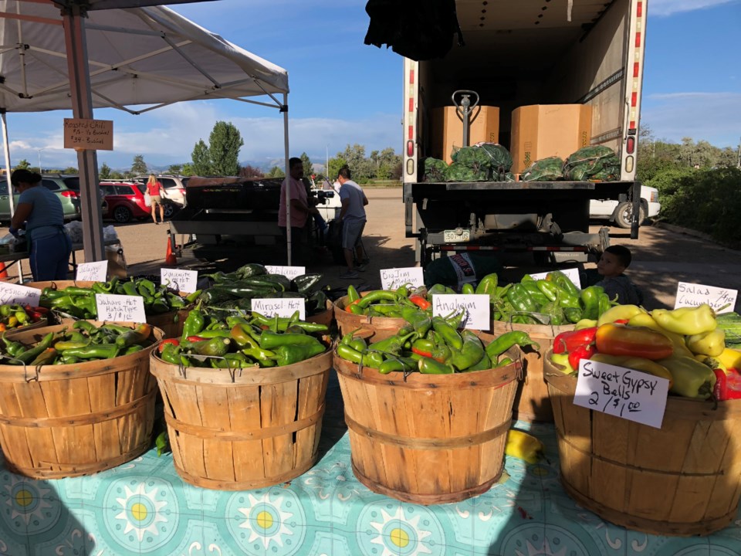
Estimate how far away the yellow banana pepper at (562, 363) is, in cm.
205.3
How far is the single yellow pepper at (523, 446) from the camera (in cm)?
234.4
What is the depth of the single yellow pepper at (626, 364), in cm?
177.0
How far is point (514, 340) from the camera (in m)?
2.283
